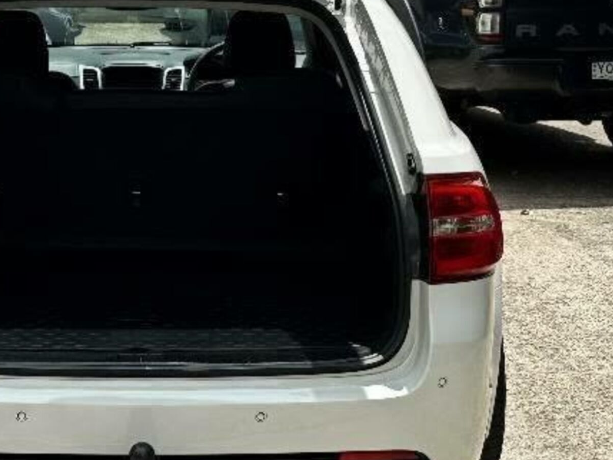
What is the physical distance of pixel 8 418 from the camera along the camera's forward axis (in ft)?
11.5

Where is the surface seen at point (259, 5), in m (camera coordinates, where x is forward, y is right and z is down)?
(4.42, -0.13, -0.63)

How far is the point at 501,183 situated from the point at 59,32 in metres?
3.74

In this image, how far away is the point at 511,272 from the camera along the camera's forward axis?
706cm

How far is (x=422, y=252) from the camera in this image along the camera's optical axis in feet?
12.2

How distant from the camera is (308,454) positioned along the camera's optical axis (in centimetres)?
361

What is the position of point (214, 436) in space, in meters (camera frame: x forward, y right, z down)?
(3.56, -0.21, 0.46)

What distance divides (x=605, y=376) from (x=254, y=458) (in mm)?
2422

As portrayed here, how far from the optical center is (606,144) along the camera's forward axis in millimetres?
10577

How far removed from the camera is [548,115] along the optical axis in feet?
28.7

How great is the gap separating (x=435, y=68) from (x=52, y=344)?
5.16m

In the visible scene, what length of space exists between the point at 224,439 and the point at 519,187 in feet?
18.5

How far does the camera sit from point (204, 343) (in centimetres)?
380

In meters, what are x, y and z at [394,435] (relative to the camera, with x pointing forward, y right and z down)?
(3.65, 0.20, 0.46)

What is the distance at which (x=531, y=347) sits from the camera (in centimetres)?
602

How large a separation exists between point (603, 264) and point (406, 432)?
3861 mm

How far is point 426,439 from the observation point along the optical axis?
3.68 metres
